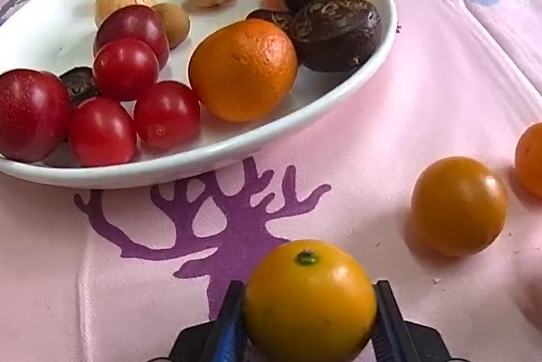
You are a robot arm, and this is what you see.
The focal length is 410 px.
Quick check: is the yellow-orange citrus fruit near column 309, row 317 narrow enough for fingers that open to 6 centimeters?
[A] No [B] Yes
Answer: B
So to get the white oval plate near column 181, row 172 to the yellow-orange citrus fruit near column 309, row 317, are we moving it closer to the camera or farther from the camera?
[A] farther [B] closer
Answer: B
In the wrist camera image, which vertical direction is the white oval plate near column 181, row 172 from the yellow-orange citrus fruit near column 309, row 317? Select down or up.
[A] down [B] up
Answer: B
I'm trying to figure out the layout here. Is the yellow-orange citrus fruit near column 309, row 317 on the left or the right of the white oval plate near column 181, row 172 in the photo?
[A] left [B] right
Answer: B
